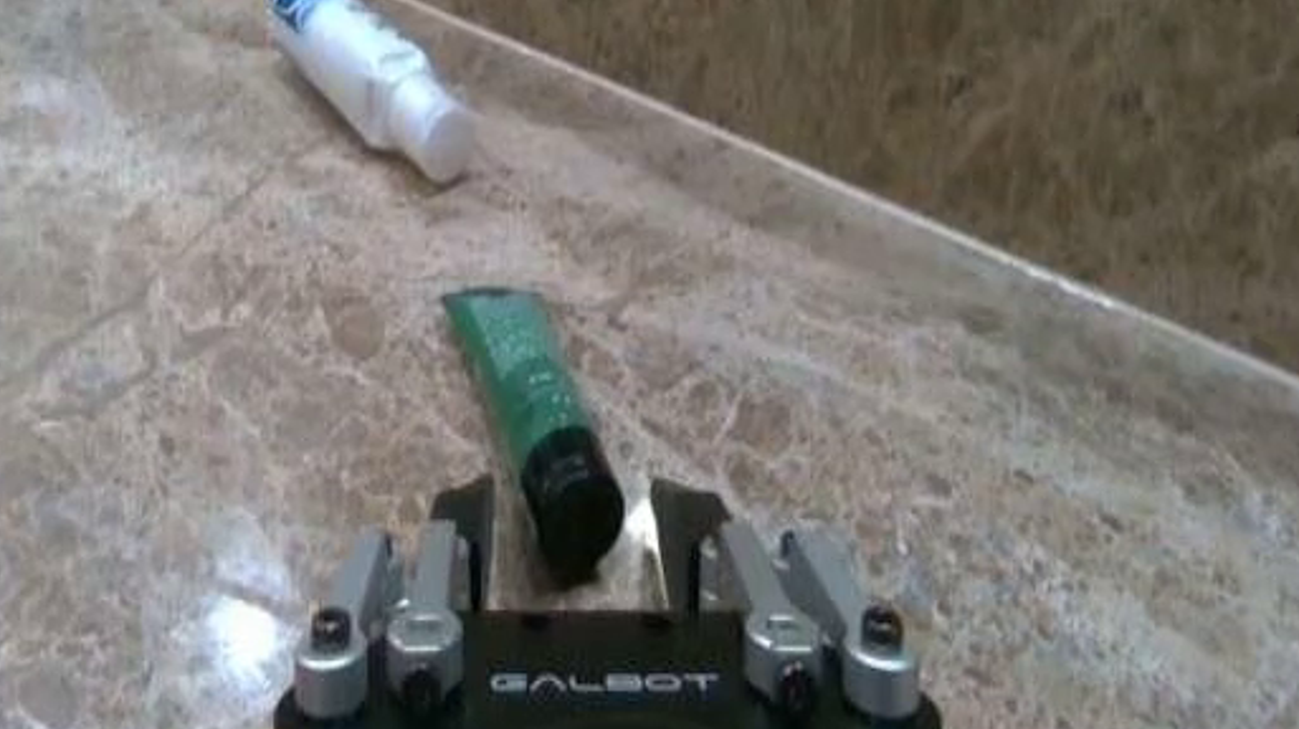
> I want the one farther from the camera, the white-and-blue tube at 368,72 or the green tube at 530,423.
The white-and-blue tube is farther.
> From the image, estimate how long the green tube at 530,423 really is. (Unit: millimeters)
Maybe 84 millimeters.
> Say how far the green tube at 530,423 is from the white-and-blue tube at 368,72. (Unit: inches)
Straight line: 7.0 inches.
